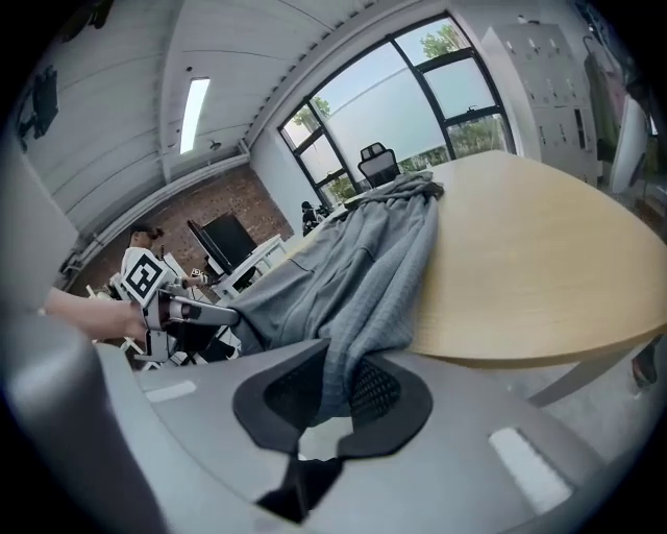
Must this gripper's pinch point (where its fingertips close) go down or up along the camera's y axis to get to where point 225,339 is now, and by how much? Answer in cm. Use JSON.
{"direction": "down", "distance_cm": 112.1}

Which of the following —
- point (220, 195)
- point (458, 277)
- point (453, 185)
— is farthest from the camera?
point (220, 195)

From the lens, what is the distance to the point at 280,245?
5.535 feet

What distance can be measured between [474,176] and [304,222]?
2.644m

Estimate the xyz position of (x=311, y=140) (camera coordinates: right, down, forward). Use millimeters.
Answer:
(-511, -2302, 2472)

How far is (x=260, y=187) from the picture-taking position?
3.325 metres

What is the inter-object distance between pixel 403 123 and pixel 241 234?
8.492ft

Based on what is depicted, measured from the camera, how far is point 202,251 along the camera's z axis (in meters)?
2.407

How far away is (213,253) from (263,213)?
2891 mm

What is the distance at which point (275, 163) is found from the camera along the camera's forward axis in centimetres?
283.2

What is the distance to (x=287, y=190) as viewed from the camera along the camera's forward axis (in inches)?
125.98

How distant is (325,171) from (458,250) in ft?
10.577

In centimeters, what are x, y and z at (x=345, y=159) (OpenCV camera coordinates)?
(12.5, -185.4, 248.9)

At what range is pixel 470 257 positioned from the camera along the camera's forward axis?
0.158 metres

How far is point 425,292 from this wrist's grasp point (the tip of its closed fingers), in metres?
0.114

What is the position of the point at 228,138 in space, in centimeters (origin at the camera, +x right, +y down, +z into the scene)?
(-213.4, -243.8, 219.3)

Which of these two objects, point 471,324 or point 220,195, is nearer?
point 471,324

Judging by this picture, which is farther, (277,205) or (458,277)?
(277,205)

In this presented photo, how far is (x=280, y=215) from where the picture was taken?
12.235 ft

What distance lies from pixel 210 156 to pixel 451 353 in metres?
4.143

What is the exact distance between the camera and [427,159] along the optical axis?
1.903 metres

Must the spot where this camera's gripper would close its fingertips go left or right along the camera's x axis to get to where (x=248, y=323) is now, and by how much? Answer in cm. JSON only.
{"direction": "left", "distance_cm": 13.5}

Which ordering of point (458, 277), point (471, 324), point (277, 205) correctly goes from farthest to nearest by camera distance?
point (277, 205) > point (458, 277) > point (471, 324)

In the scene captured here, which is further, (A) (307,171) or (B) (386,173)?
(A) (307,171)

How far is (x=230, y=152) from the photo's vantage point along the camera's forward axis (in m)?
2.695

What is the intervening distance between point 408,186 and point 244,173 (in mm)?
3976

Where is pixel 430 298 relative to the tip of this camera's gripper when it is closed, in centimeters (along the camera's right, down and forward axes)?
(10.3, -1.6, 4.1)
